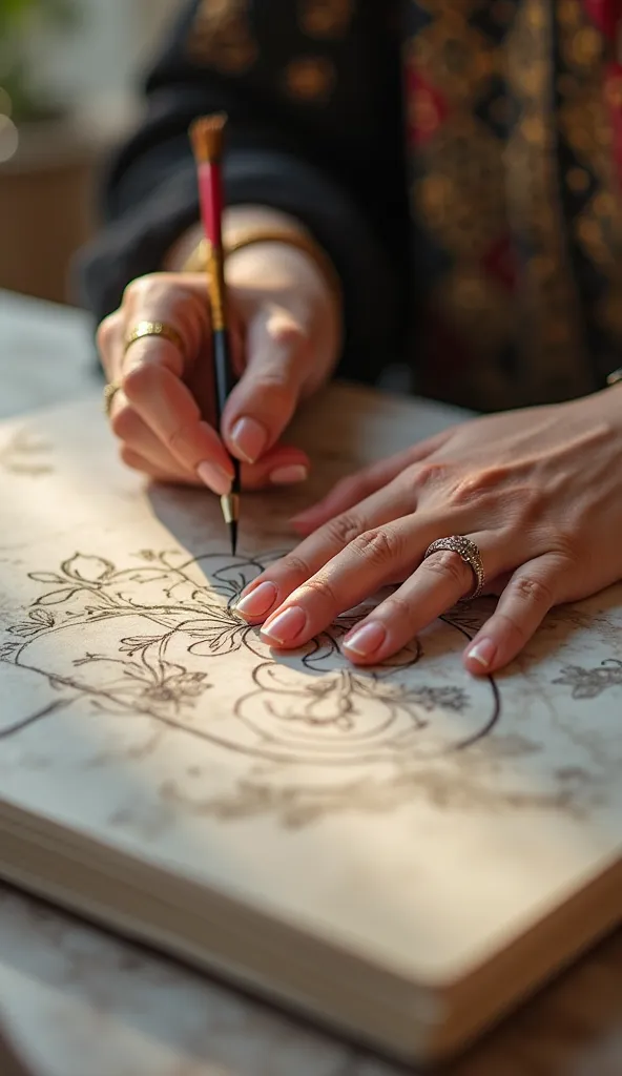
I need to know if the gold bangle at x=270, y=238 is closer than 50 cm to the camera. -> no
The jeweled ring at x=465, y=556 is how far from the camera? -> 52.8 cm
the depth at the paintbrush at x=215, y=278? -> 62.6 cm
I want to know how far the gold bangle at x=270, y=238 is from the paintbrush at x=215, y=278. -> 8.6 cm
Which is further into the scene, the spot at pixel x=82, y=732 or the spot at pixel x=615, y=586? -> the spot at pixel x=615, y=586
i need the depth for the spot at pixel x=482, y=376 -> 83.0 cm
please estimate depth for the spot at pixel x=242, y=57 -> 80.3 cm
